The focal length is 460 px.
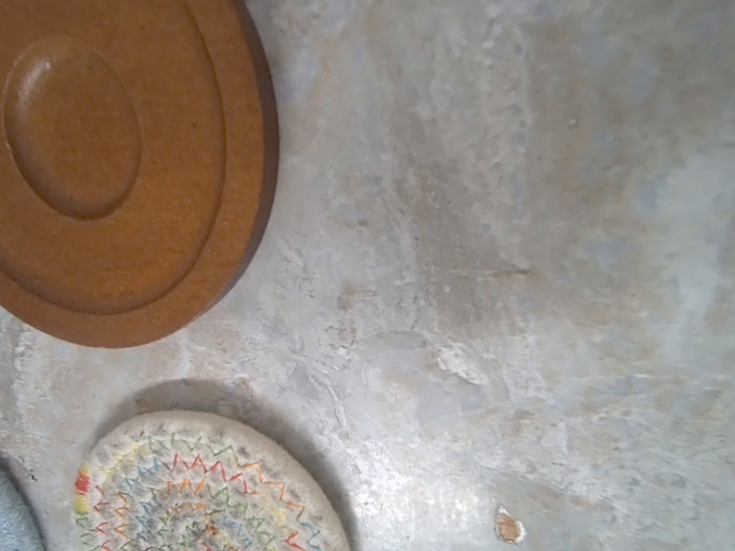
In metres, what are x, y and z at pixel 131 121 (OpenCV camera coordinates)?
(-0.062, -0.037, 0.119)

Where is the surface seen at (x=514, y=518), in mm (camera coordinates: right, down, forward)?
(43, 68, 134)

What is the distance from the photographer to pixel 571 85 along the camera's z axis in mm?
110

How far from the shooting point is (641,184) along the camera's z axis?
11.2 cm

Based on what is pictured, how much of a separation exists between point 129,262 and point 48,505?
112 mm

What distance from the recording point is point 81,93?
0.392ft

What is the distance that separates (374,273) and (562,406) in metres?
0.060

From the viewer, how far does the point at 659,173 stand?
11.1cm

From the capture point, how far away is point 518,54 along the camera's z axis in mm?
110

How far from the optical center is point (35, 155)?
124 millimetres

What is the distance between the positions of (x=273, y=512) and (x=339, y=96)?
0.115 metres

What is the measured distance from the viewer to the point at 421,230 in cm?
12.1

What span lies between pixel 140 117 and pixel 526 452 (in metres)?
0.133

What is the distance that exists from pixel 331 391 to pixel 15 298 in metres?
0.099

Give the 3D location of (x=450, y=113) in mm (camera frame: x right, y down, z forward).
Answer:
(18, -34, 114)

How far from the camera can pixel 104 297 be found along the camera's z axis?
12.7 cm

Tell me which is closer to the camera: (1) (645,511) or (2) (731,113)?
(2) (731,113)

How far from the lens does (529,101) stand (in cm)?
11.2

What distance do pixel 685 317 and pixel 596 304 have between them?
20mm
